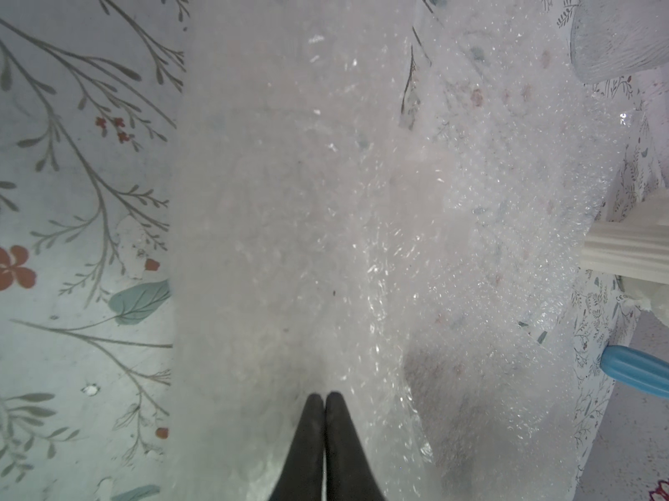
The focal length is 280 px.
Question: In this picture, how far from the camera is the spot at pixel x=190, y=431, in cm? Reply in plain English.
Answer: That's 15.2 cm.

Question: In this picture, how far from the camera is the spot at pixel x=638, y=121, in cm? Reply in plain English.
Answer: That's 37.3 cm.

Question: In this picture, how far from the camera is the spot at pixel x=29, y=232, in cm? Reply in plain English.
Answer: That's 10.9 cm.

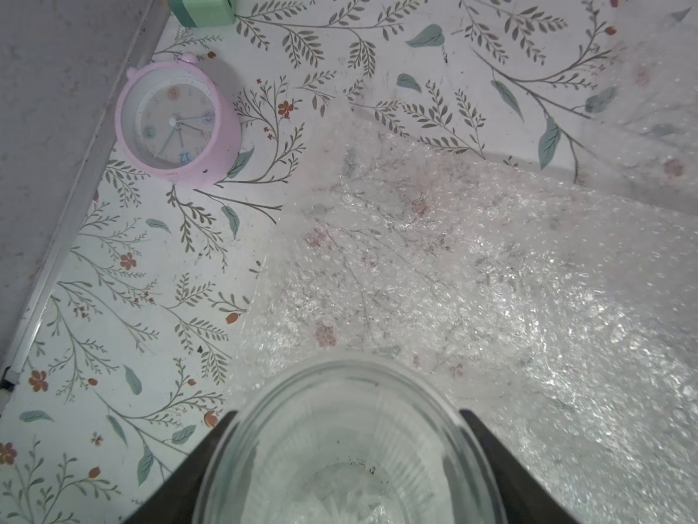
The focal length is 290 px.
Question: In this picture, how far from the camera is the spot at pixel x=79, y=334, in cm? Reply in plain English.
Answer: That's 25.2 cm.

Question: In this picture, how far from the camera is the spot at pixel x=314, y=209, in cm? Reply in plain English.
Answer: That's 24.2 cm.

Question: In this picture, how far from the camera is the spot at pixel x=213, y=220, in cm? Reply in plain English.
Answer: That's 24.7 cm.

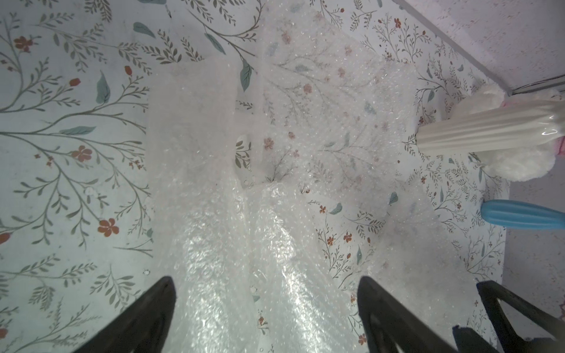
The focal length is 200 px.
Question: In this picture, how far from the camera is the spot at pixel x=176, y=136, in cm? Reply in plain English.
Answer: That's 16.8 cm.

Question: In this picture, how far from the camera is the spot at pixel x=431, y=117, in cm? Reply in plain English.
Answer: That's 40.0 cm.

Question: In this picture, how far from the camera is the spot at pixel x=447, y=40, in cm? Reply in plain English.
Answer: That's 42.8 cm.

